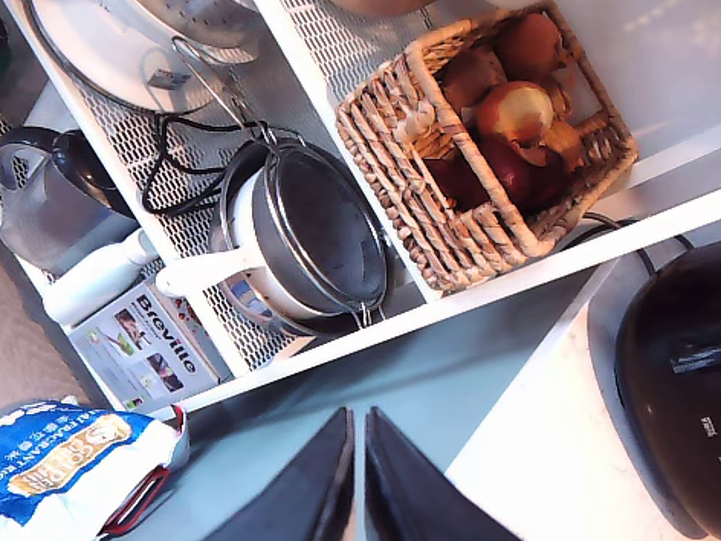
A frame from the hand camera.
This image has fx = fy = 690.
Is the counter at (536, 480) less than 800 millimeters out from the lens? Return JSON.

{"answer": true}

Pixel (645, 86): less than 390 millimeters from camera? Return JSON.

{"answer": false}

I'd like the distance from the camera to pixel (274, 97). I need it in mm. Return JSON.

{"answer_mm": 910}

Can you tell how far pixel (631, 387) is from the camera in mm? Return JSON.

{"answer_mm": 559}

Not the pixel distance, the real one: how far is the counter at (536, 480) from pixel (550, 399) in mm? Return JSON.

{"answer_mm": 68}

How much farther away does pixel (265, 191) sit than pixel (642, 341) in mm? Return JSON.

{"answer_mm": 194}

